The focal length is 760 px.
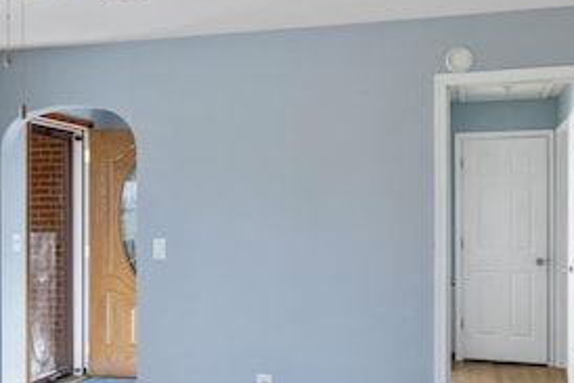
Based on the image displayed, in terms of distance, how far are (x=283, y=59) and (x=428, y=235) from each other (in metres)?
1.25

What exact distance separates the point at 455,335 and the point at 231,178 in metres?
3.53

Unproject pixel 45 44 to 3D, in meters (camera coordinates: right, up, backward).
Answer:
(-1.51, 0.91, -4.57)

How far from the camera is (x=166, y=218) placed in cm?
445

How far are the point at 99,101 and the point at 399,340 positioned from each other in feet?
7.39

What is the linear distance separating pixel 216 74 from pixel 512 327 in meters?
3.94

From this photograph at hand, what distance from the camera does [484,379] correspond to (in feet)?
20.4

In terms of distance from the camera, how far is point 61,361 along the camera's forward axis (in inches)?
231

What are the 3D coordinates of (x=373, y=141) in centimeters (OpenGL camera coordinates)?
(45, 27, -418)

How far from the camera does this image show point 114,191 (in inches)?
234

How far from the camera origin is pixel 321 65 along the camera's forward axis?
4.25m

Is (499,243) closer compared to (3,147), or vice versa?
(3,147)

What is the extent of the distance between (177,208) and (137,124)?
1.87 feet

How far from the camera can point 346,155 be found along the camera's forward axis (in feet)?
13.8

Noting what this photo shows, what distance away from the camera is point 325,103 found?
424 cm

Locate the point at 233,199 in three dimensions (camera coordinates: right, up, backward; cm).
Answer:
(-32, -5, -435)

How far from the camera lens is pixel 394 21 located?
164 inches

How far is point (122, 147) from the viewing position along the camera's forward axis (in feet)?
19.4

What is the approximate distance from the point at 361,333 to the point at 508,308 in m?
3.19

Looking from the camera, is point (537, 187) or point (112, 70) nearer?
point (112, 70)

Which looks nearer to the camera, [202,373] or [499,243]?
[202,373]
